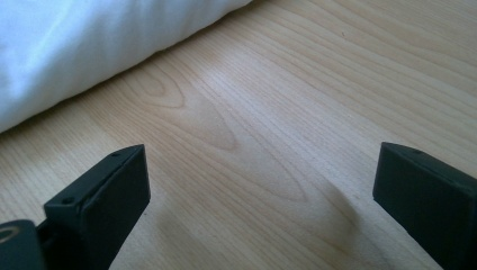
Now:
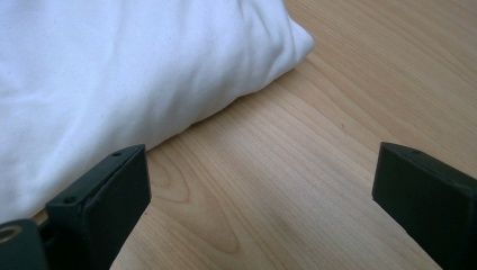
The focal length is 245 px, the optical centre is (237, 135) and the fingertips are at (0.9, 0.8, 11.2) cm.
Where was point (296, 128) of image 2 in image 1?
[292, 39]
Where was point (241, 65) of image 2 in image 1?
out of view
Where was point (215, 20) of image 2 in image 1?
out of view
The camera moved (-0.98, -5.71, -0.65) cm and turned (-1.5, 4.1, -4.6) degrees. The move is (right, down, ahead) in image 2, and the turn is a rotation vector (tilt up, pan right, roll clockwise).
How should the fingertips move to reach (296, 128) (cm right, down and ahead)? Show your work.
Same point in image 1: (292, 39)
Lens distortion: small
Without the rotation = (292, 39) rotated by (1.5, -4.1, 4.6) degrees = (282, 37)
Parallax in y = 37 - 128 = -91 px
Pixels from centre = 37 - 135 = -98 px
Depth = (focal length · move down - pixels from centre · move ahead) / parallax = (245 · (-5.71) - (-98) · (-0.65)) / (-91) = (-1398.95 - 63.7) / (-91) = -1462.65 / (-91) = 16.1 cm
Right of the camera = (x - centre x) · depth / focal length = (296 - 237) · 16.1 / 245 = 3.9 cm
Down from the camera = (y - centre y) · depth / focal length = (128 - 135) · 16.1 / 245 = -0.5 cm
From the fingertips = (right, down, depth) - fingertips = (3.9, -0.5, 16.1) - (0.9, 0.8, 11.2) = (3.0, -1.3, 4.9) cm
Is that point where the fingertips would close? no
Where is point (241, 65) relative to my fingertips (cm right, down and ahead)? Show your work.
Same point in image 1: out of view, so can't triangulate
Depth ≈ 13.1 cm
Right of the camera = (x - centre x) · depth / focal length = (241 - 237) · 13.1 / 245 = 0.2 cm
Down from the camera = (y - centre y) · depth / focal length = (65 - 135) · 13.1 / 245 = -3.7 cm
From the fingertips = (right, down, depth) - fingertips = (0.2, -3.7, 13.1) - (0.9, 0.8, 11.2) = (-0.7, -4.5, 1.9) cm
Is that point where the fingertips would close? no
